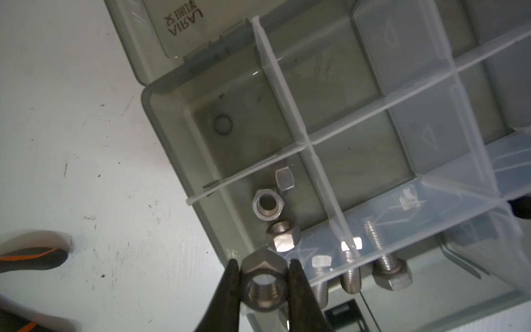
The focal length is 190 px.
For my lab report, what is the width of the small silver nut near [283, 233]? Answer in mm. No need to be exact. -> 26 mm
So how far away from us is the small silver nut near [283, 233] in this picture? Answer in mm. No need to be exact. -> 133 mm
What's the distance to the orange-black tool handle near [52, 255] from the camera position? Answer in mm. No need to be exact. -> 159 mm
